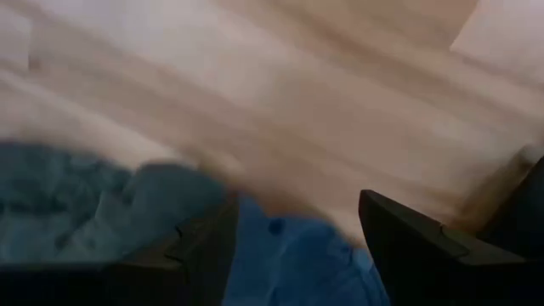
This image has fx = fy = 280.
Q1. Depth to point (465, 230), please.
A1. around 19.3cm

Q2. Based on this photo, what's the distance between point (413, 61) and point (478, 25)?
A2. around 3.9cm

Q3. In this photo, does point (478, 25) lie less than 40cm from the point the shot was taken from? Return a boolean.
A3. true

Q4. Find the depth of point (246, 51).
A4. around 17.9cm

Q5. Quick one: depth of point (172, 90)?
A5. around 19.5cm

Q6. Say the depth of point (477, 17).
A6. around 15.6cm

